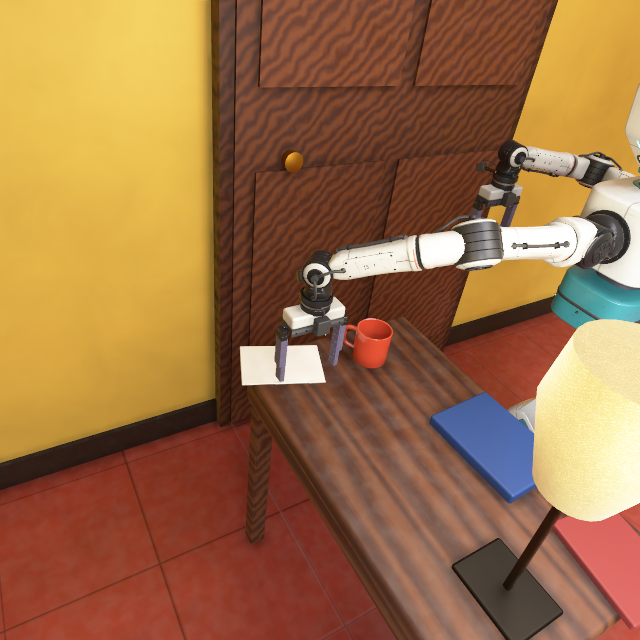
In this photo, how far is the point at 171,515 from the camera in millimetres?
1734

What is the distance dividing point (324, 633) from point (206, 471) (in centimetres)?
68.3

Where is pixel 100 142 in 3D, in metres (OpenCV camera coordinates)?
(-0.554, -0.448, 1.303)

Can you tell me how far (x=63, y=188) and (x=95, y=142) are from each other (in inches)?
5.71

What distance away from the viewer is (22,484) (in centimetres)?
176.5

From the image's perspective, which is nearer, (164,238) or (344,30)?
(344,30)

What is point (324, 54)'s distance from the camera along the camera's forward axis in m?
1.380

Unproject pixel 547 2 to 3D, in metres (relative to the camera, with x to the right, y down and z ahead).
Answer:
(0.739, -1.031, 1.677)

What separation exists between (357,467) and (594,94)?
198.3cm

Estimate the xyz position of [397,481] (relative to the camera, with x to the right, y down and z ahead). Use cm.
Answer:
(15.5, 32.4, 103.5)

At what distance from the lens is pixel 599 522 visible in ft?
3.243

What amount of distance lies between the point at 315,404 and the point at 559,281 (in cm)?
224.9

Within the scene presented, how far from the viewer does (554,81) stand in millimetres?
1998

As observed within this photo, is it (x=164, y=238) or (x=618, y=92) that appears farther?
(x=618, y=92)

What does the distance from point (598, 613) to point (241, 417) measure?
4.746 ft

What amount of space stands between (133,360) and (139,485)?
45.1 cm

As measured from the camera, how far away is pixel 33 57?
113.7 cm

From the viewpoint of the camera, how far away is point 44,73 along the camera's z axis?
116.3cm

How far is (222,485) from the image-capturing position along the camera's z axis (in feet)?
6.069

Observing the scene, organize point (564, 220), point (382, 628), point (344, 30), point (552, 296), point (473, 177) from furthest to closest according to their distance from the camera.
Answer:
point (552, 296) > point (473, 177) > point (382, 628) > point (344, 30) > point (564, 220)

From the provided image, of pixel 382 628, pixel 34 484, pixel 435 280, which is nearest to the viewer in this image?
pixel 382 628

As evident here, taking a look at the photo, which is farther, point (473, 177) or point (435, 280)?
point (435, 280)

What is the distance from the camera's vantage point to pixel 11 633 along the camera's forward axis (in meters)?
1.403
